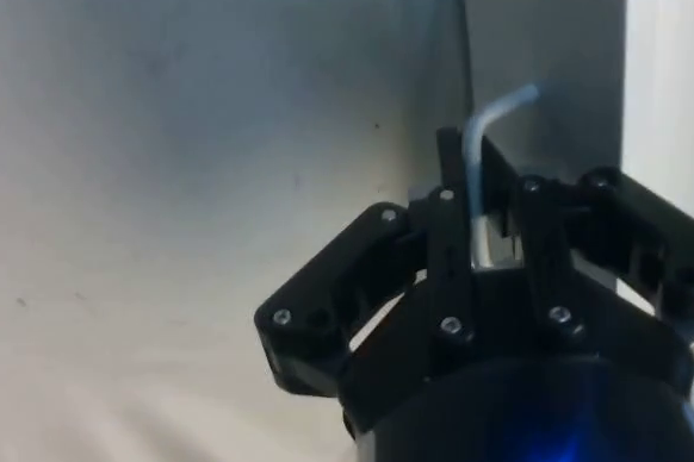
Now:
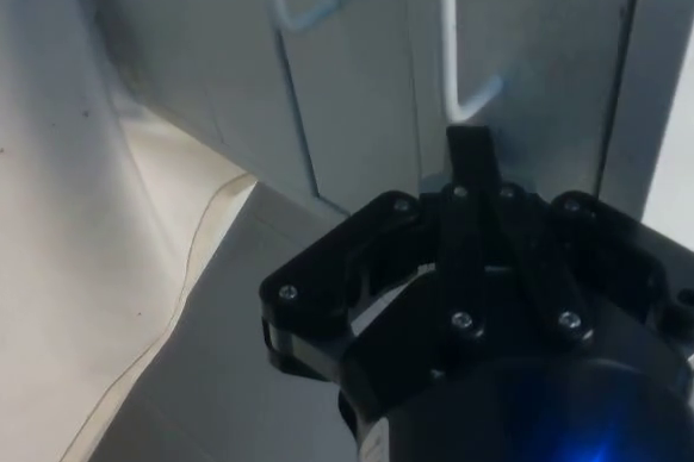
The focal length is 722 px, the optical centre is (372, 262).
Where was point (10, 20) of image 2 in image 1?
[414, 91]
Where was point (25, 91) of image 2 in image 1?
[409, 143]
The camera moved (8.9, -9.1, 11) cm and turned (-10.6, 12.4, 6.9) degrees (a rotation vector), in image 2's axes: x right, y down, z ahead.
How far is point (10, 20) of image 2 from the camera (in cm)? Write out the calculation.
Match in image 1: (414, 91)
Lens distortion: small
Without the rotation = (414, 91) rotated by (10.6, -12.4, -6.9) degrees = (223, -57)
Parallax in x = 223 - 10 = 213 px
Pixels from centre = 223 - 372 = -149 px
Depth = (focal length × move right - pixels from centre × move ahead) / parallax = (722 × 8.9 - (-149) × 11) / 213 = (6425.8 - (-1639)) / 213 = 8064.8 / 213 = 37.9 cm
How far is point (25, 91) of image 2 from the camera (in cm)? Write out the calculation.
Match in image 1: (409, 143)
Lens distortion: small
Without the rotation = (409, 143) rotated by (10.6, -12.4, -6.9) degrees = (225, 3)
Parallax in x = 225 - 25 = 200 px
Pixels from centre = 225 - 372 = -147 px
Depth = (focal length × move right - pixels from centre × move ahead) / parallax = (722 × 8.9 - (-147) × 11) / 200 = (6425.8 - (-1617)) / 200 = 8042.8 / 200 = 40.2 cm
